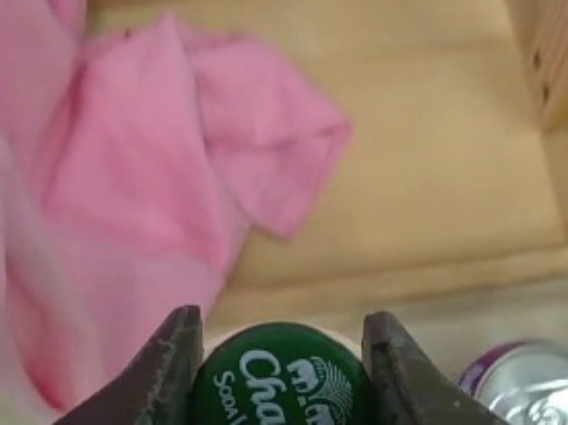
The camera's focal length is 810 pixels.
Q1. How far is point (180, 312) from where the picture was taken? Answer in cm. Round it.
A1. 14 cm.

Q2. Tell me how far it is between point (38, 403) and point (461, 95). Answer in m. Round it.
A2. 0.30 m.

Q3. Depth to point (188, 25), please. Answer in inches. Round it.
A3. 19 in.

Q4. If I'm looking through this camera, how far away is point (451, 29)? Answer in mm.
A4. 481 mm.

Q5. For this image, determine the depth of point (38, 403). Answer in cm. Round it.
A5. 25 cm.

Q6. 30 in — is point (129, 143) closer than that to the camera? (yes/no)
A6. Yes.

